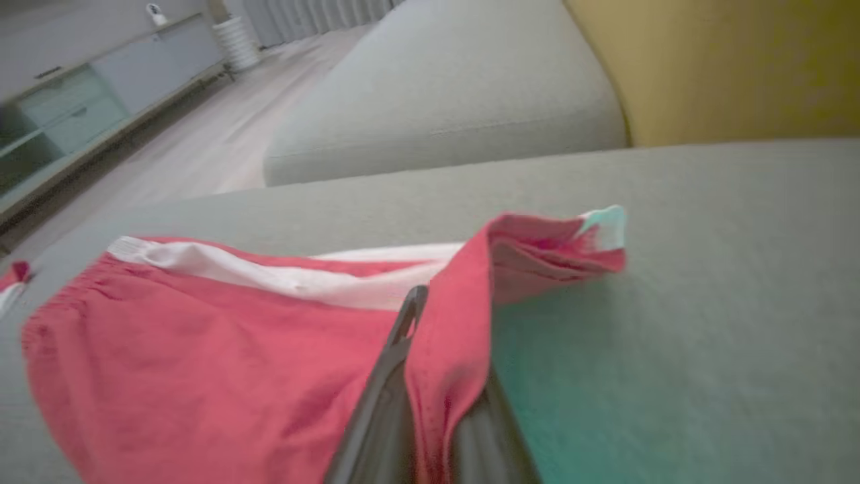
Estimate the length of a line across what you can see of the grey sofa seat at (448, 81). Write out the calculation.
Physical span ~ 49.0 cm
Endpoints: (307, 97), (599, 65)
Span in the image = sqrt((599 - 307)**2 + (97 - 65)**2) = 294 px
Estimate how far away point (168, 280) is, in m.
0.199
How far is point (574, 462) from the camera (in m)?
0.120
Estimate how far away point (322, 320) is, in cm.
17.0
